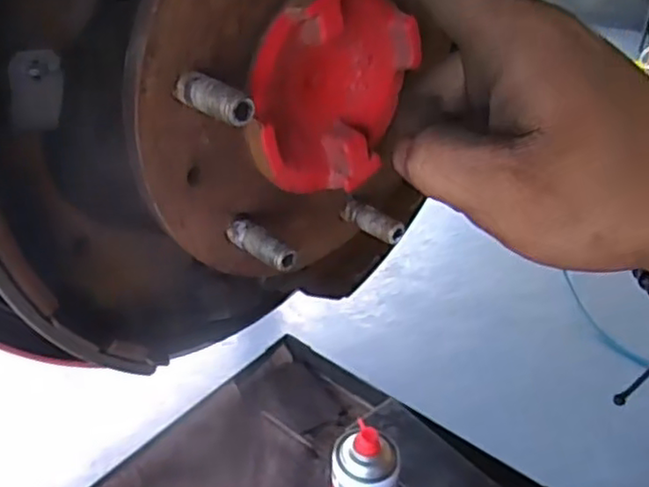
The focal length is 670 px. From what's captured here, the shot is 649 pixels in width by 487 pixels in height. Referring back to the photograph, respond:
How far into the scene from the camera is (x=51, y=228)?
0.258 m

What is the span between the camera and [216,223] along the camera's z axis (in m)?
0.270

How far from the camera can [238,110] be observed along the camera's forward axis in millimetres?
210

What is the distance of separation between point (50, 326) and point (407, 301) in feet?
7.398

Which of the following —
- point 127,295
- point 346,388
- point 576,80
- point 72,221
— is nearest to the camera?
point 576,80

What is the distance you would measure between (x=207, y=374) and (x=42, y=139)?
192.6 cm

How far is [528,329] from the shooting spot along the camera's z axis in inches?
82.33

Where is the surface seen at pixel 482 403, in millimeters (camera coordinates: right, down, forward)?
(434, 441, 1874)

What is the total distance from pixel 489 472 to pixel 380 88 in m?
0.649

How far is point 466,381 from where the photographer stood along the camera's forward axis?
195.9cm

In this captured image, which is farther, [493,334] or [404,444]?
[493,334]

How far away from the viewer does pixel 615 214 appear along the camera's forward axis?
0.654 ft

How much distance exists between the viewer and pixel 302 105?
28.1cm

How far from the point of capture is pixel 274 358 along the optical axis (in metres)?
0.997

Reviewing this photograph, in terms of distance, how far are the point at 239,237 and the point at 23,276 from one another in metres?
0.083

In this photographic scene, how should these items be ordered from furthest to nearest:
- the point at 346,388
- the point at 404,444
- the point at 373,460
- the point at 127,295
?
the point at 346,388 > the point at 404,444 > the point at 373,460 > the point at 127,295

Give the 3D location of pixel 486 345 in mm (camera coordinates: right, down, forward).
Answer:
(500, 315, 2093)

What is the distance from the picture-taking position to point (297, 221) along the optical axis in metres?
0.307

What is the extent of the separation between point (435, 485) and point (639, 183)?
2.094 ft

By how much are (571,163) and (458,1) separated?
0.066 metres

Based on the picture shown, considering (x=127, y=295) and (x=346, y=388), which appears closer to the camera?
(x=127, y=295)

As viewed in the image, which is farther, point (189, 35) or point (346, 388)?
point (346, 388)

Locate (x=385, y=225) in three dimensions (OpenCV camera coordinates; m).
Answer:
(0.028, -0.009, 0.309)
